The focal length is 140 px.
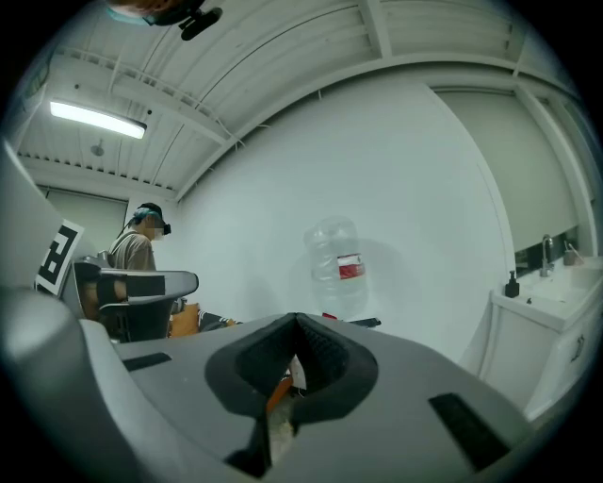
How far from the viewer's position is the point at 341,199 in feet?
2.897

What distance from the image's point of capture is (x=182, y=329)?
1.232 meters

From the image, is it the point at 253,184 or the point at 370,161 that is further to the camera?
the point at 253,184

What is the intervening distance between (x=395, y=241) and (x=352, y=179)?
0.467m

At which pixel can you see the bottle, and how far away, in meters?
(341,269), 0.574 meters

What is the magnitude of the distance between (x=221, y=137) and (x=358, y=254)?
1840 millimetres

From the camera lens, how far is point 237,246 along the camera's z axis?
1.330 meters

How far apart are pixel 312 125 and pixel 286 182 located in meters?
0.585

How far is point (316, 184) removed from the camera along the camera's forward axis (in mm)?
982

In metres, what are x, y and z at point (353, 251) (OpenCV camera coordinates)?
(0.231, 0.039, 0.599)

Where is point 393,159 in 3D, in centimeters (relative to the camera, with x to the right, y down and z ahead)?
(58.5, -52.3, 73.5)

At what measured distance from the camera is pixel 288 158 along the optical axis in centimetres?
113.3

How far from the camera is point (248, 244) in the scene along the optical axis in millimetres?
1256

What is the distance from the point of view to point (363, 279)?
59.6 centimetres

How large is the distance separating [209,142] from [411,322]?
2655 mm

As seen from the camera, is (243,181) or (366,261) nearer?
(366,261)

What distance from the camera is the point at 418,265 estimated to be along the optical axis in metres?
0.634

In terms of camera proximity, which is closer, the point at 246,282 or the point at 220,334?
the point at 220,334
